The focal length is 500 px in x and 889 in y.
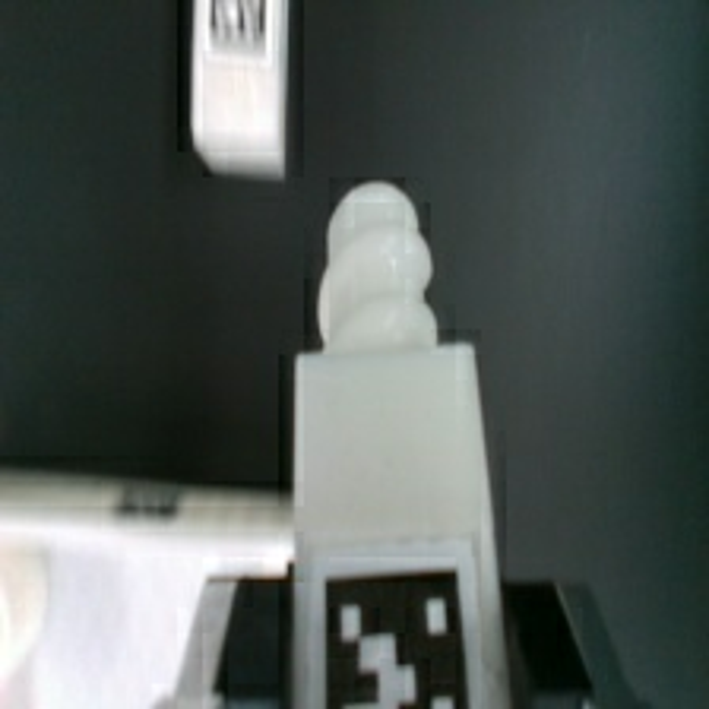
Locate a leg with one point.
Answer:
(397, 476)

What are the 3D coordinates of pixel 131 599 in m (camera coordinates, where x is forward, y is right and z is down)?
(0.200, -0.091, 0.056)

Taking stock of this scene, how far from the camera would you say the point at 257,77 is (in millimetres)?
176

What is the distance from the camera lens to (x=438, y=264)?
213mm

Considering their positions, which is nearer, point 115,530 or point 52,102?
point 115,530

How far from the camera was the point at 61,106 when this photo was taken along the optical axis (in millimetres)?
198

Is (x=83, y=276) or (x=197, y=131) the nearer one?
(x=197, y=131)

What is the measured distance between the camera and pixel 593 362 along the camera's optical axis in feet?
0.722

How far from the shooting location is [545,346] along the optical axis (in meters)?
0.218

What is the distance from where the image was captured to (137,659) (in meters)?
0.202

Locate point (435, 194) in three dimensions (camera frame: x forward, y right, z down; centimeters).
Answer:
(21.2, 3.2, -3.7)

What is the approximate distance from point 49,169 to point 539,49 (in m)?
0.203

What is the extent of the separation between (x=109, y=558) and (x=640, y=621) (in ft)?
0.747

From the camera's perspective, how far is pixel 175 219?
203 mm

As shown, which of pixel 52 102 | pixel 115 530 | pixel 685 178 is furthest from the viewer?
pixel 685 178

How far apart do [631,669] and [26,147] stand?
0.283 m

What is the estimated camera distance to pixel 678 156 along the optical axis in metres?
0.222

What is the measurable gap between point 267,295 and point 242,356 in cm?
1.7
